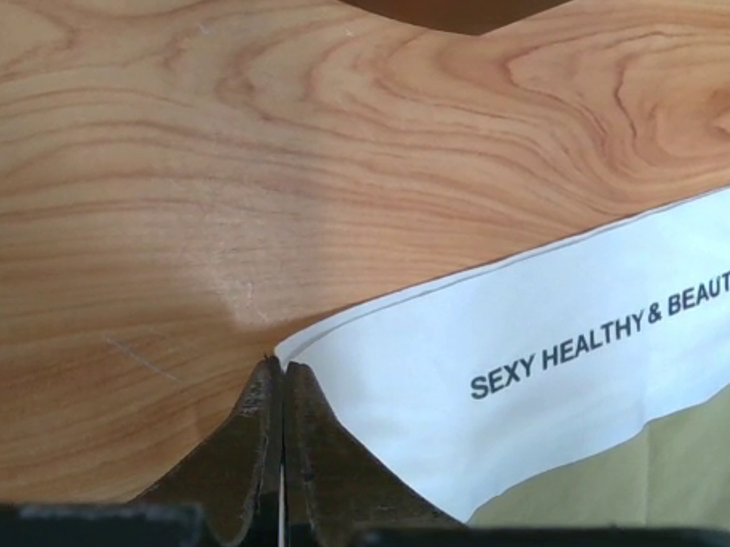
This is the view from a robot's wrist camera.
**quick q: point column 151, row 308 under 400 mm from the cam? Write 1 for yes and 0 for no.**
1

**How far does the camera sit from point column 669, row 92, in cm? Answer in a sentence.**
From where the picture was taken, point column 669, row 92 is about 21.6 cm away.

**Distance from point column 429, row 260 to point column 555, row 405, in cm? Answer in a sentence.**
The real-world distance between point column 555, row 405 and point column 429, row 260 is approximately 6.8 cm.

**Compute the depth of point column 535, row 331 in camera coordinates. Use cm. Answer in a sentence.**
Point column 535, row 331 has a depth from the camera of 20.8 cm.

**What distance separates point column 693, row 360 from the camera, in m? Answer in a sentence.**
Point column 693, row 360 is at a depth of 0.244 m.

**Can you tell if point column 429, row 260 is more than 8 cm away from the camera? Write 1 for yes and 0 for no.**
1

